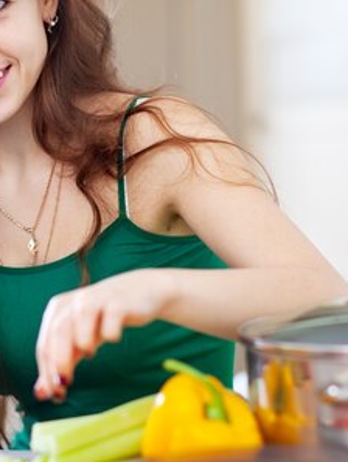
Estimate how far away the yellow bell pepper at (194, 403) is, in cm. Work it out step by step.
Edges: (141, 442), (263, 442)
Actual span ≈ 11.3 cm
Span in the image = 263 - 141 = 122 px
Focal length ≈ 1330 px
Distance from the camera = focal length · actual span / span in the image = 1330 · 11.3 / 122 = 123.2 cm
